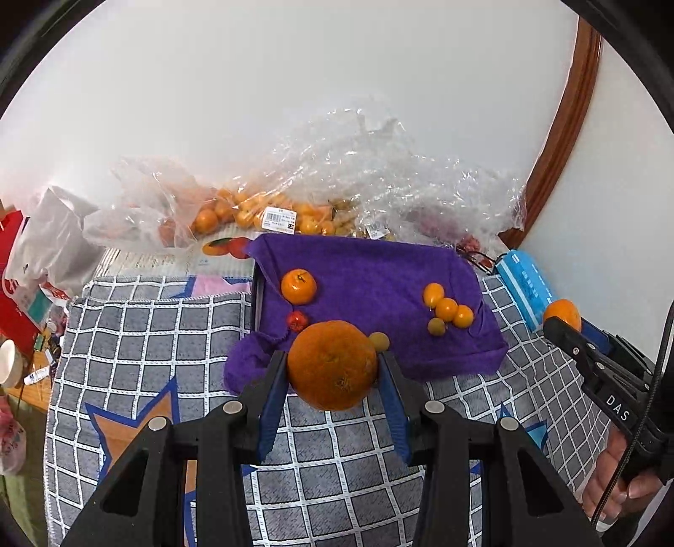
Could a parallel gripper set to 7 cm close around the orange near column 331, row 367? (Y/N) Y.
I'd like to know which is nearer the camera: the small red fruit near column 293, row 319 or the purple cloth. The small red fruit.
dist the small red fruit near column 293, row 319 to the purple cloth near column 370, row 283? Roughly 13.5 cm.
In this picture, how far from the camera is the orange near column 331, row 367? Roughly 10.2 cm.
